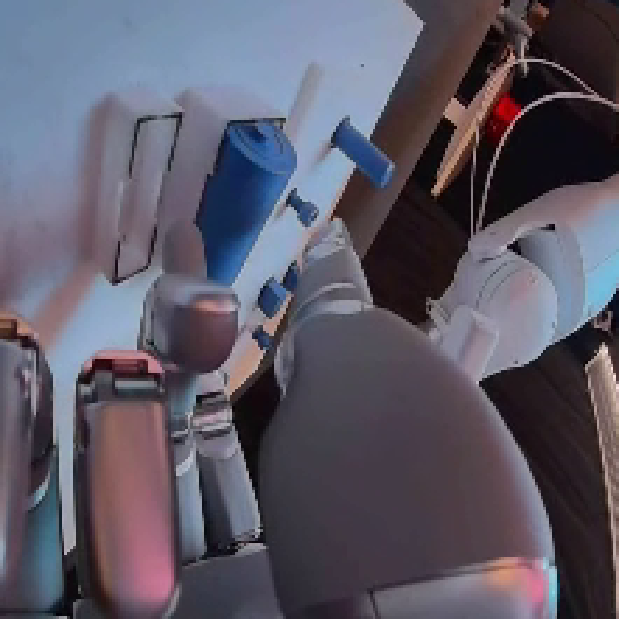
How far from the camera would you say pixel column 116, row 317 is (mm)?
159 millimetres.
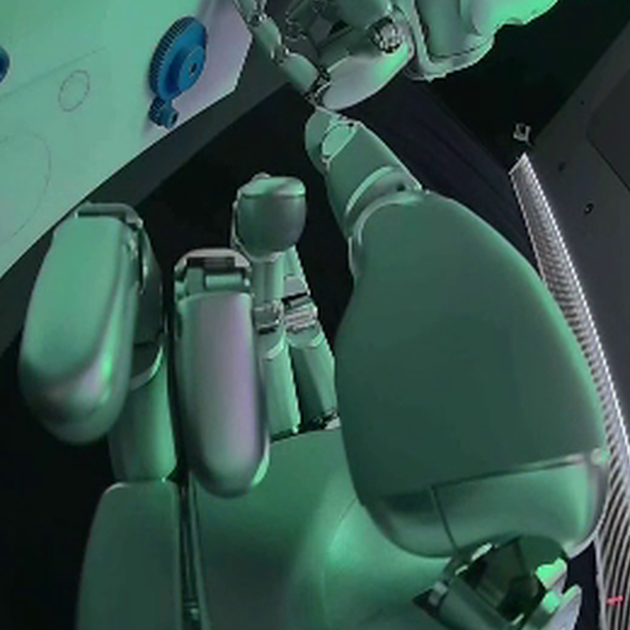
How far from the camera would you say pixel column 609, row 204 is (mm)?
1607 millimetres.
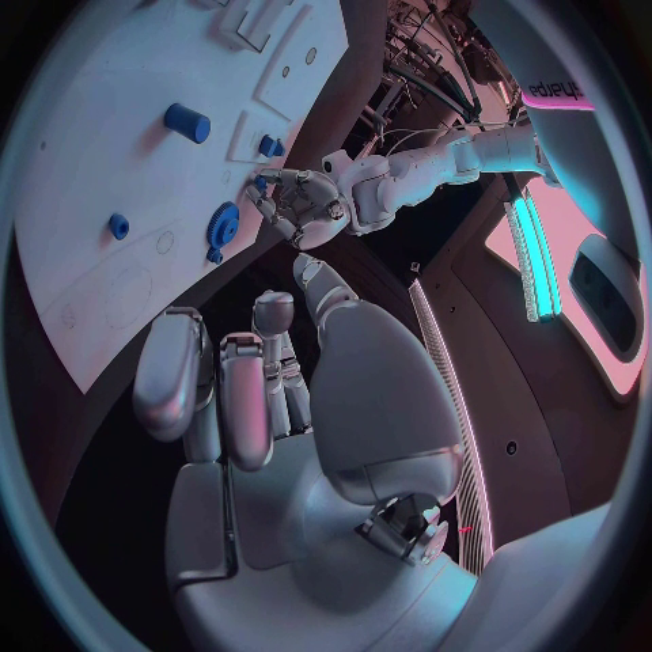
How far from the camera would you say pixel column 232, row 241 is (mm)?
313 millimetres.
